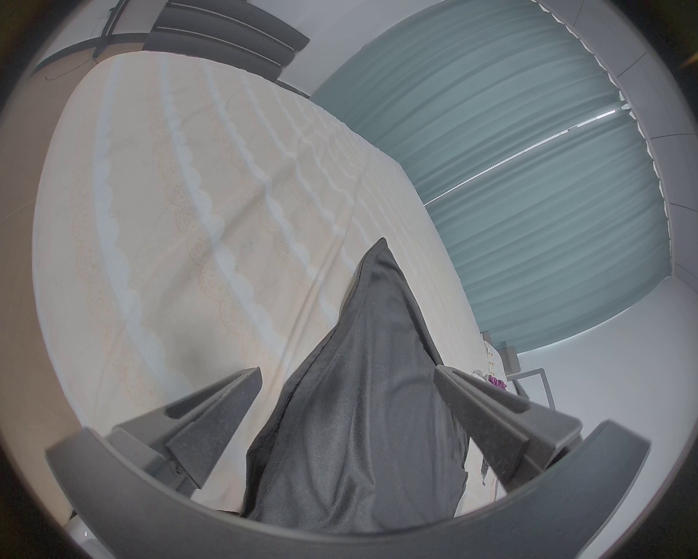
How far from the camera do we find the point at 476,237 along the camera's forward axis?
4.280 feet

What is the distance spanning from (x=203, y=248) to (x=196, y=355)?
7.6cm

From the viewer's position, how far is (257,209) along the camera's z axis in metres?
0.17

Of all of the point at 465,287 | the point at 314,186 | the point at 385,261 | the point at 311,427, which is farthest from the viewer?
the point at 465,287

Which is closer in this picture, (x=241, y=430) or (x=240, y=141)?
(x=241, y=430)

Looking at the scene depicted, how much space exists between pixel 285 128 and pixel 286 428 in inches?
15.57

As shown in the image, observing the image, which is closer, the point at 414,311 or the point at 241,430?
the point at 241,430

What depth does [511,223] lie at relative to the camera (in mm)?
1128

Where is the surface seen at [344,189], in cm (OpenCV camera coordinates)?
(-0.7, -16.3, 32.2)

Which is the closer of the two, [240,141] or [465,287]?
[240,141]

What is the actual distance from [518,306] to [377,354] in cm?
181.2

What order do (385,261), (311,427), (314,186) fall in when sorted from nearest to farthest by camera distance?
(311,427) → (314,186) → (385,261)

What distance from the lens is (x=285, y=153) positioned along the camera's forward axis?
0.762 feet

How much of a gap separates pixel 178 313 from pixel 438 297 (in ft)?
1.95

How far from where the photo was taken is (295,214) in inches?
8.03

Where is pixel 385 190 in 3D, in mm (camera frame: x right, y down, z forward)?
(112, -270, 536)

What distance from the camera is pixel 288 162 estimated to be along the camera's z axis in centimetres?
22.7

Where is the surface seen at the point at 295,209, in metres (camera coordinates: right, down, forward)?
(-0.062, -0.081, 0.207)

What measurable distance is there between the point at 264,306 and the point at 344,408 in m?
0.11

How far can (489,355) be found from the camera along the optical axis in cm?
115.3

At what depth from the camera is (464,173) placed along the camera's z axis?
3.853ft

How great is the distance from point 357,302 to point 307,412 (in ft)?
0.41

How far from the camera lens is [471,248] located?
1354 mm
